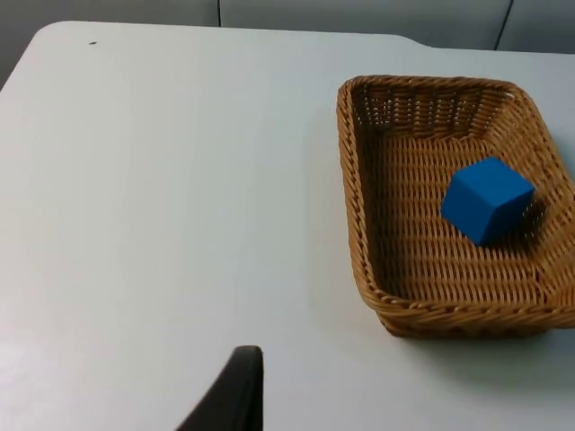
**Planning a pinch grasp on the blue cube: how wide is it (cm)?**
7.8 centimetres

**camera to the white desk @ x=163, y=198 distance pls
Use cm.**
54.6 centimetres

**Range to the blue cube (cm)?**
47.2 centimetres

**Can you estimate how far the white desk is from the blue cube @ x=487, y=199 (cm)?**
30.3 centimetres

